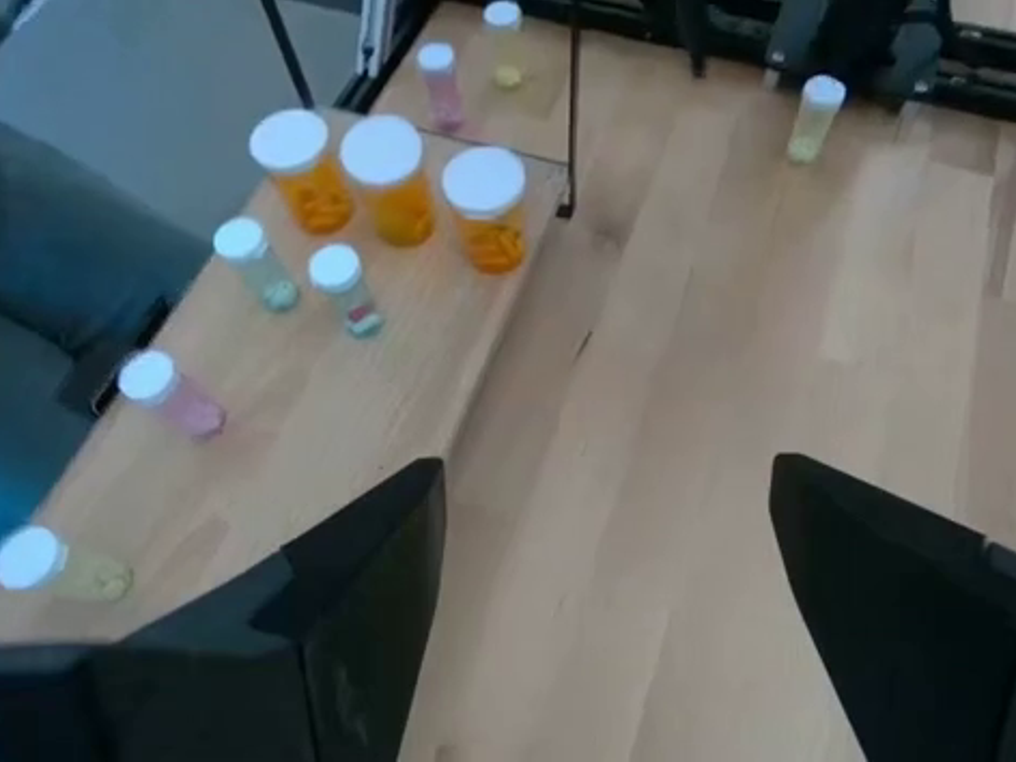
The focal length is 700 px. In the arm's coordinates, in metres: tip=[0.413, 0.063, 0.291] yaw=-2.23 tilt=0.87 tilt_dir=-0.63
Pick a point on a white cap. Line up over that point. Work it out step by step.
White cap: at (485, 173)
Spot straight below the gripper: (601, 679)
Offset right in the image ≈ -0.058 m
Offset up in the image ≈ 0.243 m
Image right, in the arm's axes = (cos(yaw), sin(yaw)) = (cos(-2.23), sin(-2.23)) = (-0.612, -0.790)
Image up, in the arm's axes = (-sin(yaw), cos(yaw)) = (0.790, -0.612)
Move = offset right × image right + offset up × image up = -0.058 × (-0.612, -0.790) + 0.243 × (0.790, -0.612) = (0.227, -0.103) m
Goal = tip + move = (0.413, 0.063) + (0.227, -0.103) = (0.640, -0.040) m
Length of the move = √(0.227² + (-0.103)²) = 0.249 m
Lined up already (within 0.02 m)? 0.249 ≥ 0.02, so no
